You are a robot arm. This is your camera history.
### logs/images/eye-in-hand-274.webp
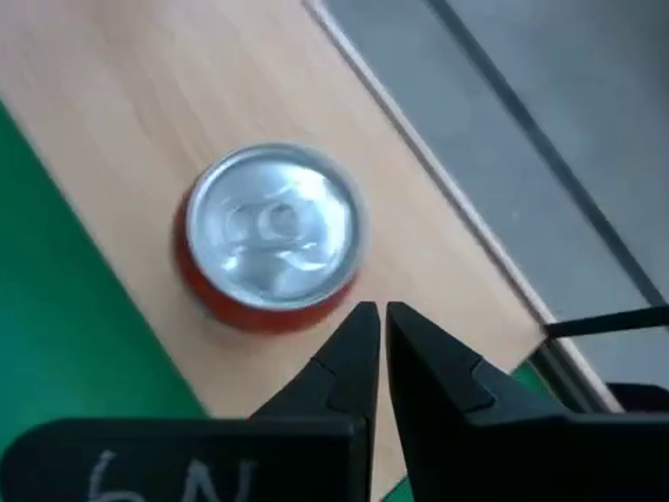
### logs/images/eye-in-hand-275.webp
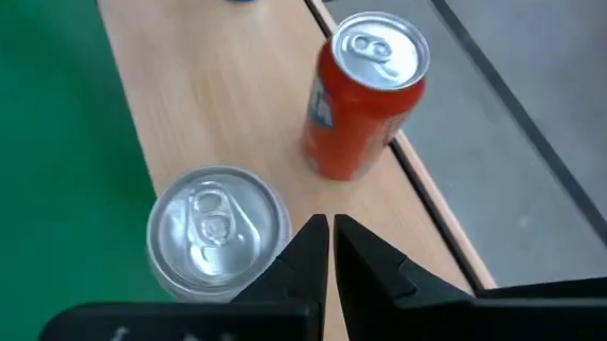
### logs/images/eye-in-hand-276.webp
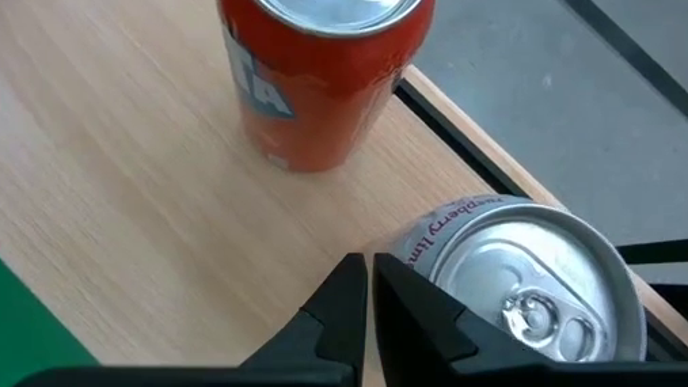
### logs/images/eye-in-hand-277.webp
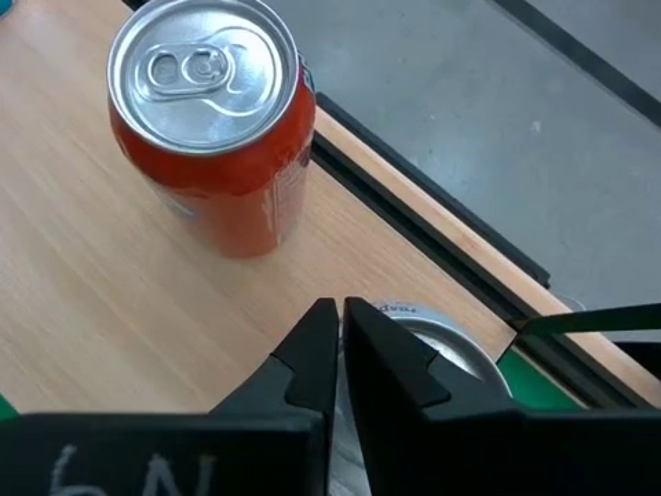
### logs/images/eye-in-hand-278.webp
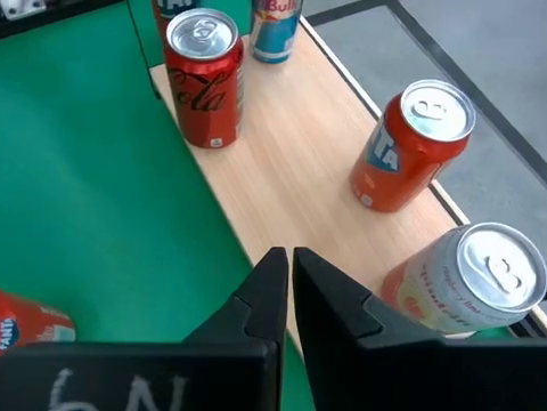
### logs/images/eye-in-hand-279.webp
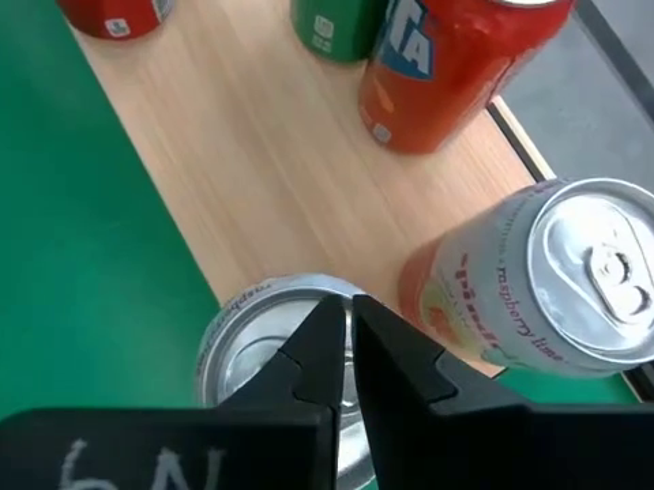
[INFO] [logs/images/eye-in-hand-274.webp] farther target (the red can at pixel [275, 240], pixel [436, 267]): pixel [436, 267]
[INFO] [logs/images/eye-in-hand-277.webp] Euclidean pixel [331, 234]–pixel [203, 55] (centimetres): 13.1
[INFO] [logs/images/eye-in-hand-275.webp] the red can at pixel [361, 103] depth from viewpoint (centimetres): 18.7
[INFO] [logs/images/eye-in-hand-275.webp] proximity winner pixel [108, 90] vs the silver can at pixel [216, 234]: silver can at pixel [216, 234]
